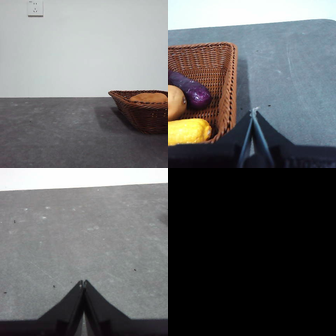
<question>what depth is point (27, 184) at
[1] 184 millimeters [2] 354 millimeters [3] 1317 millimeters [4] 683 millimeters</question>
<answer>[4]</answer>
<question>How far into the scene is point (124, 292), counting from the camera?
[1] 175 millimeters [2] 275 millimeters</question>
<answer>[2]</answer>
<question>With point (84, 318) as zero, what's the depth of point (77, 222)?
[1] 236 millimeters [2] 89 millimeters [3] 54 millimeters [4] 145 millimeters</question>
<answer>[1]</answer>
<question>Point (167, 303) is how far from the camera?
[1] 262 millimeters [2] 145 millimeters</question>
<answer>[1]</answer>
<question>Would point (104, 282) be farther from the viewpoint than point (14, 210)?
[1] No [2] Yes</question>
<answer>[1]</answer>
